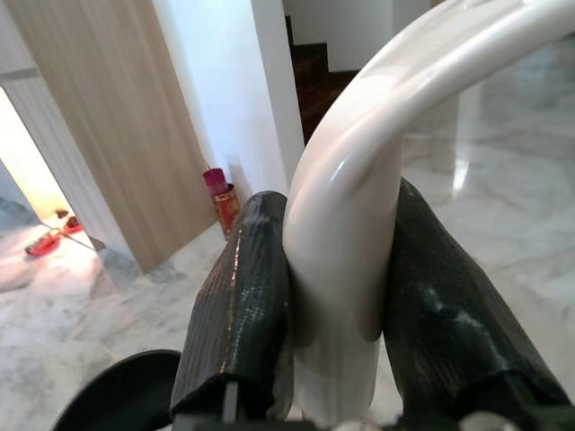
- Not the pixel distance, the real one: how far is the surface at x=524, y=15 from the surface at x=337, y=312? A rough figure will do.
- approx. 7 cm
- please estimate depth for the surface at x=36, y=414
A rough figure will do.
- approx. 96 cm
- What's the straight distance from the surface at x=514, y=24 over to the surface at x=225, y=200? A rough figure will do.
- approx. 131 cm
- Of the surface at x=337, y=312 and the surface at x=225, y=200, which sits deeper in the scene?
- the surface at x=225, y=200
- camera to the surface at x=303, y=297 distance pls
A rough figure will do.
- approx. 7 cm
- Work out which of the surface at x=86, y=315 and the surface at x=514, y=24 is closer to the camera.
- the surface at x=514, y=24
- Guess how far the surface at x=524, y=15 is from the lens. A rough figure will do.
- approx. 7 cm
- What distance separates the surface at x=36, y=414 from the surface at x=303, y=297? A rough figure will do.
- approx. 122 cm
